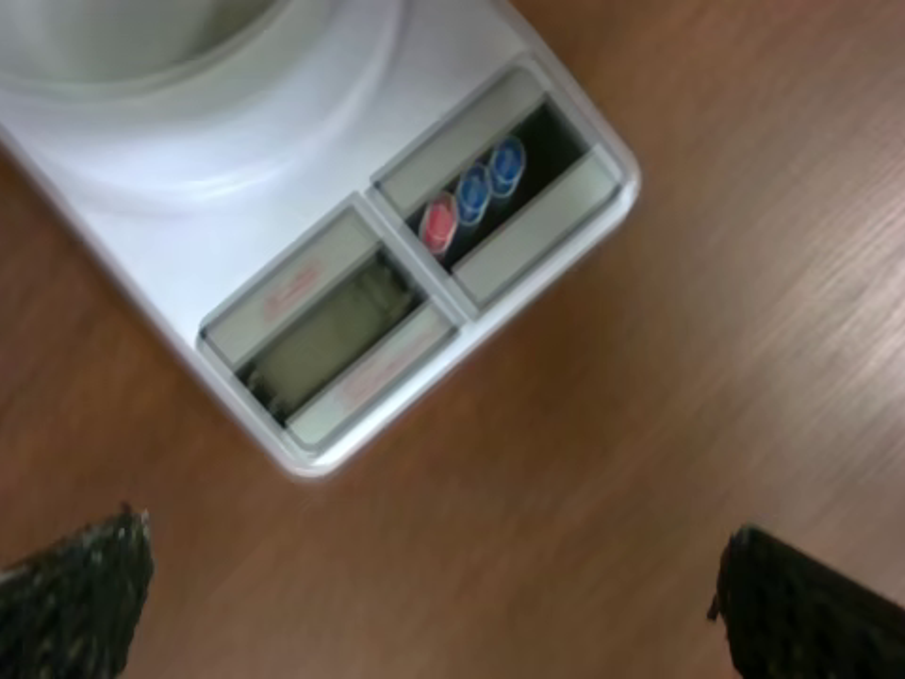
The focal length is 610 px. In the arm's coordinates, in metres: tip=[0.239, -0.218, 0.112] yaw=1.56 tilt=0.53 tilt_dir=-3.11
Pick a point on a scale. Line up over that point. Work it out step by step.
Scale: at (334, 170)
Where the gripper would land: (452, 462)
Offset right in the picture ≈ -0.039 m
Offset up in the picture ≈ 0.097 m
Picture right, in the arm's axes = (cos(yaw), sin(yaw)) = (cos(1.56), sin(1.56)) = (0.011, 1.000)
Picture up, in the arm's axes = (-sin(yaw), cos(yaw)) = (-1.000, 0.011)
Move = offset right * picture right + offset up * picture up = -0.039 * (0.011, 1.000) + 0.097 * (-1.000, 0.011) = (-0.097, -0.038) m
Goal = tip + move = (0.239, -0.218) + (-0.097, -0.038) = (0.142, -0.256) m
Distance to move = sqrt((-0.097)^2 + (-0.038)^2) = 0.104 m
Lined up before moving (within 0.02 m)? 0.104 >= 0.02, so no
